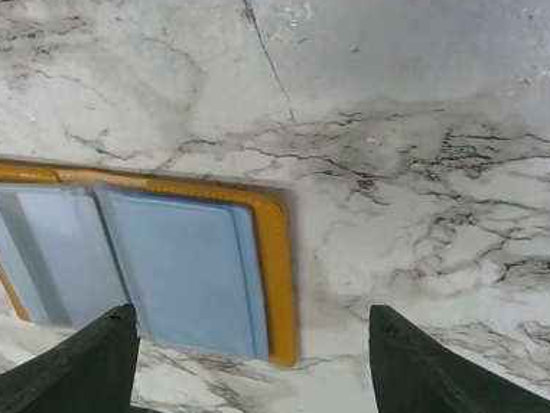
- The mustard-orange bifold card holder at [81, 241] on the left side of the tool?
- Yep
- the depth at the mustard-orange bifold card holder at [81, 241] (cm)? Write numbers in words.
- Twenty-six centimetres
